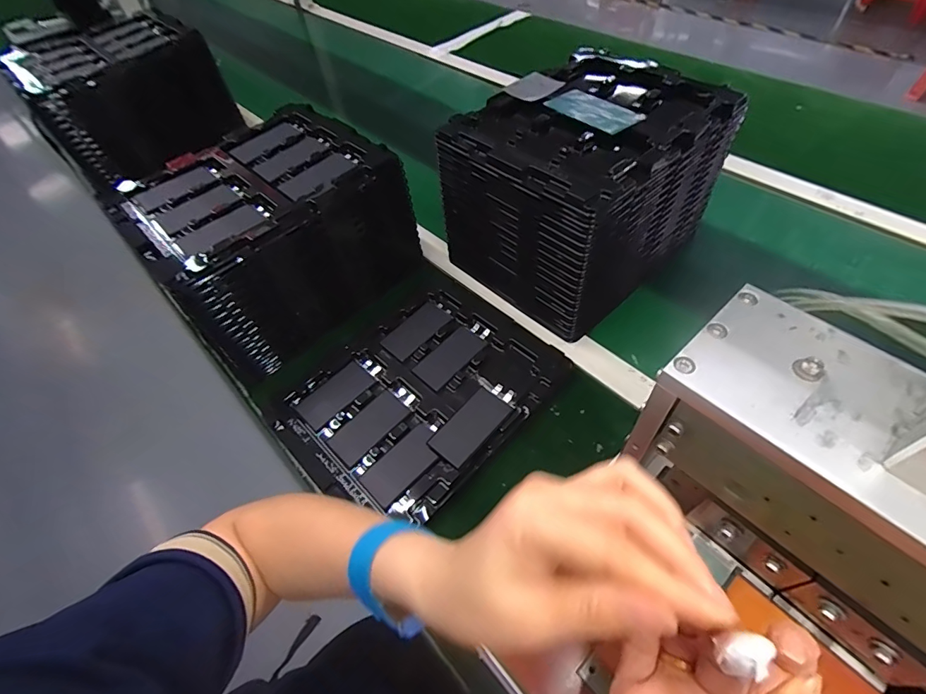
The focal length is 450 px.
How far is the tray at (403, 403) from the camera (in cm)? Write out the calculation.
Endpoints: (497, 309), (320, 490)
Physical span ≈ 27.5 cm
Span in the image = √((497 - 320)² + (490 - 309)²) = 253 px
Depth = focal length · physical span / span in the image = 450 · 27.5 / 253 = 48.9 cm
